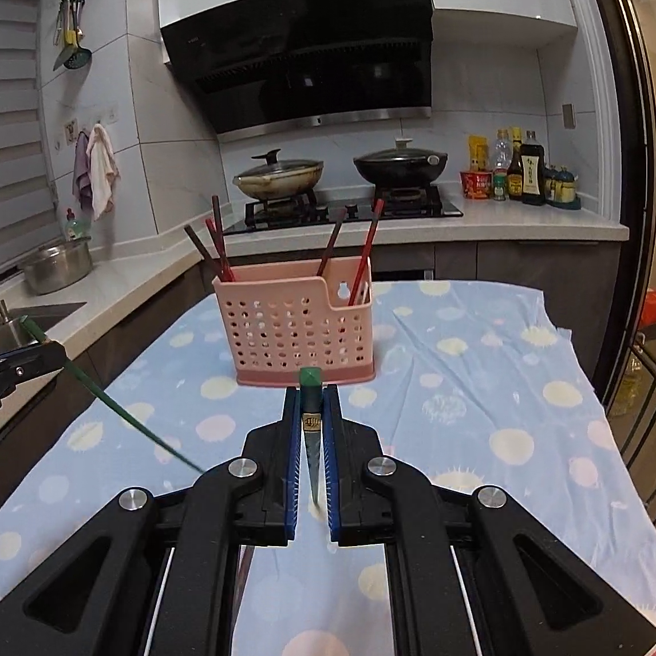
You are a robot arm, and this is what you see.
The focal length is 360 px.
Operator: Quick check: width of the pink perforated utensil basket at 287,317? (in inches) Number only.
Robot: 7.0
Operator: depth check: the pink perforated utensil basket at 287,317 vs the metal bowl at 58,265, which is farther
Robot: metal bowl
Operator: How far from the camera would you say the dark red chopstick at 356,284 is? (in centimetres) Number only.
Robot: 43.1
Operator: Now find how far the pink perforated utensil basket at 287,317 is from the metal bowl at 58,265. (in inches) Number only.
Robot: 34.2
